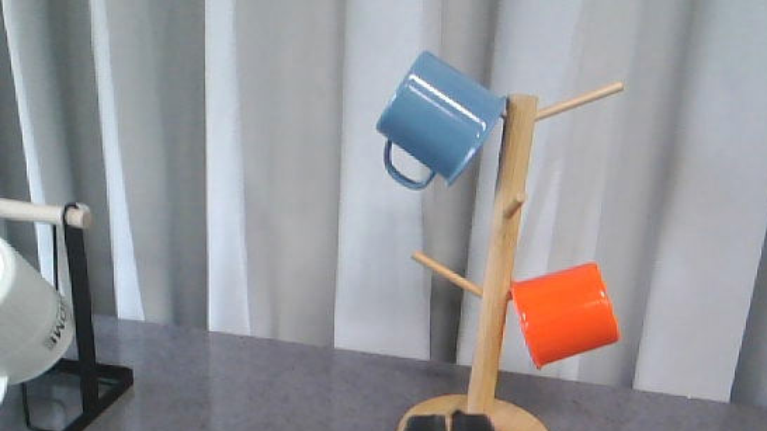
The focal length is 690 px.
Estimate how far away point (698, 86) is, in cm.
59.2
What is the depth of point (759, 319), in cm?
68.0
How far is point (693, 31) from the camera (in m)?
0.586
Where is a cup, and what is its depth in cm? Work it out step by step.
Location: (441, 114)
Edge pixels: (389, 101), (474, 154)
Apparent size = sqrt((474 - 389)^2 + (154 - 101)^2) = 100 px
Physical size: about 6.8 cm
Depth = focal length * physical size / apparent size = 690 * 6.8 / 100 = 46.9 cm
